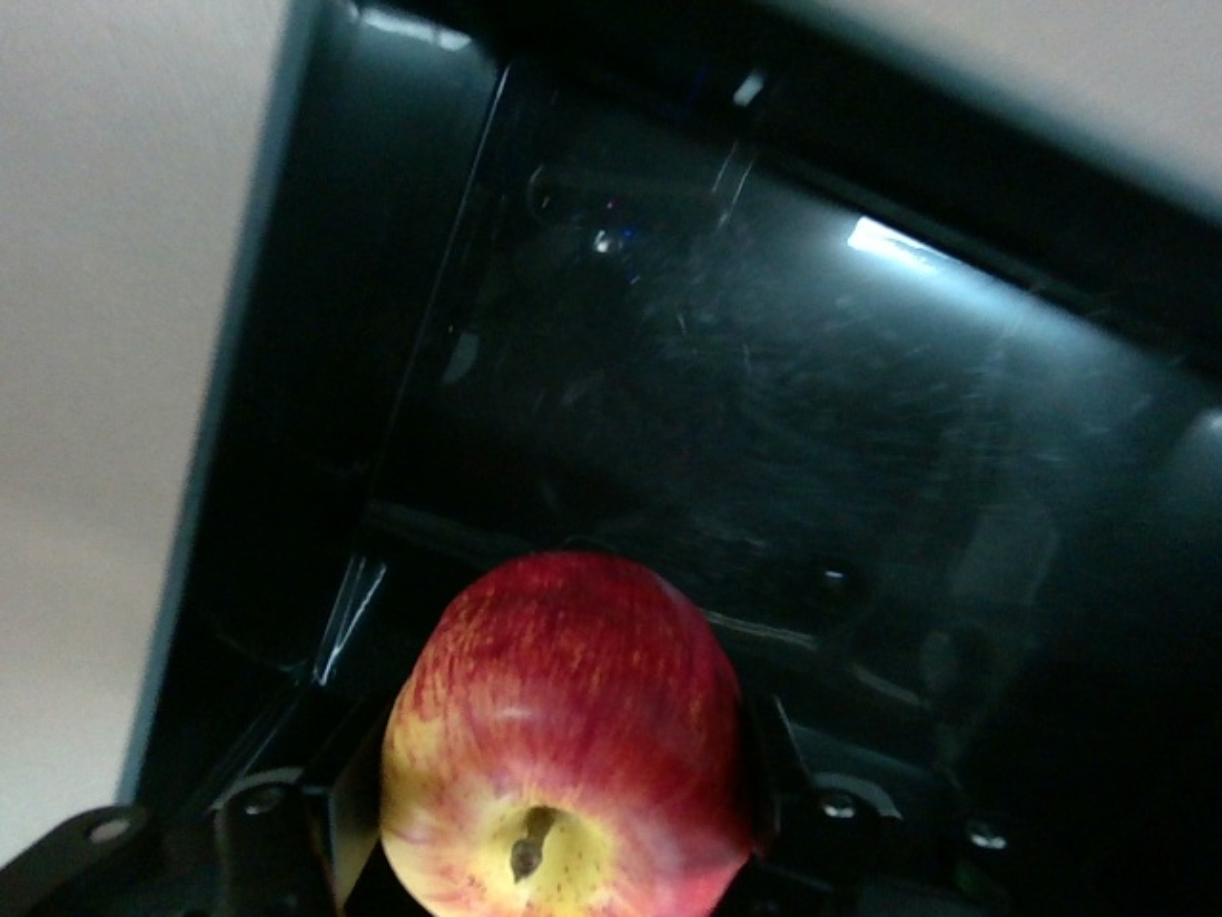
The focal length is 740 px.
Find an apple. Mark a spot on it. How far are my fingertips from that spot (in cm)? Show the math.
Where the fingertips would meet: at (570, 746), depth ≈ 16.4 cm
Apple: at (566, 763), depth ≈ 11.9 cm
Ahead = object depth - fingertip depth = 11.9 - 16.4 = -4.5 cm
Right of the fingertips ≈ 0.2 cm
Down from the fingertips ≈ -1.5 cm
Distance = √(ahead² + right² + down²) = √((-4.5)² + 0.2² + (-1.5)²) = 4.7 cm
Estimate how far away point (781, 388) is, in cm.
22.2
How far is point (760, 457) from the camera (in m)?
0.230
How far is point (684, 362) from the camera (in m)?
0.221
